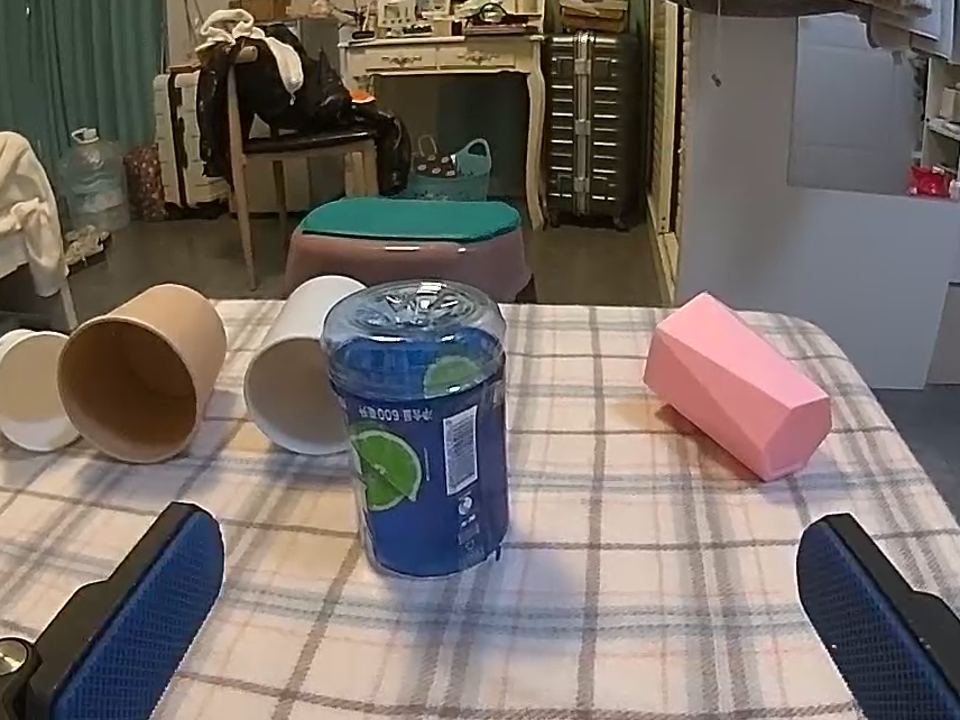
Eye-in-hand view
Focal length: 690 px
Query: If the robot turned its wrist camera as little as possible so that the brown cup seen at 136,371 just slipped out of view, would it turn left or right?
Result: Right.
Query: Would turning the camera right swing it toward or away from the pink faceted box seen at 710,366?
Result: Toward.
